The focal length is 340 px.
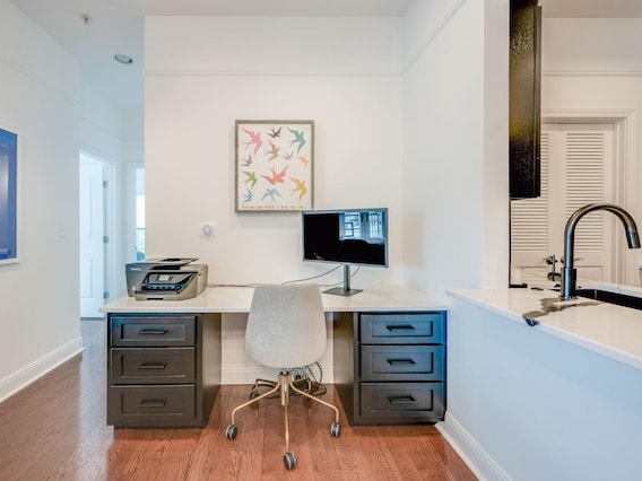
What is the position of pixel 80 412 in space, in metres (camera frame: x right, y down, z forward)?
(-1.58, 1.13, 2.18)

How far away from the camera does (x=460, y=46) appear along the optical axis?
187cm

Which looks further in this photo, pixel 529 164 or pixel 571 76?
pixel 571 76

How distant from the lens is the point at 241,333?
2.64m

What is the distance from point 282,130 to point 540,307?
204 centimetres

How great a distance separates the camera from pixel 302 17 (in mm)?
2626

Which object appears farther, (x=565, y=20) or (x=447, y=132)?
(x=565, y=20)

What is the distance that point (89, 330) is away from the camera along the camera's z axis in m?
3.98

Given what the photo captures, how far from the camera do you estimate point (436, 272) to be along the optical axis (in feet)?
7.06

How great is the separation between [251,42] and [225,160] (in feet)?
3.07

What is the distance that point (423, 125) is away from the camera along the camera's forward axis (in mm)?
2343

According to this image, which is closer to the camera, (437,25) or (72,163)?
(437,25)

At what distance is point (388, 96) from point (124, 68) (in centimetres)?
262

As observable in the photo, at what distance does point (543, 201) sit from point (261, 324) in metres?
2.27

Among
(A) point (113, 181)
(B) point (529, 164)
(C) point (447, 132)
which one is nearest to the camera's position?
(B) point (529, 164)

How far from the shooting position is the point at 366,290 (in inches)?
97.0

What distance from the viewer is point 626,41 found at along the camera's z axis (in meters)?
2.63

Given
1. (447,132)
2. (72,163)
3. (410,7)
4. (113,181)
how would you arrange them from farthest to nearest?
1. (113,181)
2. (72,163)
3. (410,7)
4. (447,132)

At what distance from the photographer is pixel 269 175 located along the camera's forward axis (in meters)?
2.61

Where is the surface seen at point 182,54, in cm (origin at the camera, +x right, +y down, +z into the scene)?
(-107, -142, 258)

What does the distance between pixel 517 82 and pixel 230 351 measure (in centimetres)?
251

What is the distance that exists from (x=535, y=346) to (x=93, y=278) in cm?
493

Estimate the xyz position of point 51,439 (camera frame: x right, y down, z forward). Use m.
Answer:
(-1.53, 1.13, 1.88)
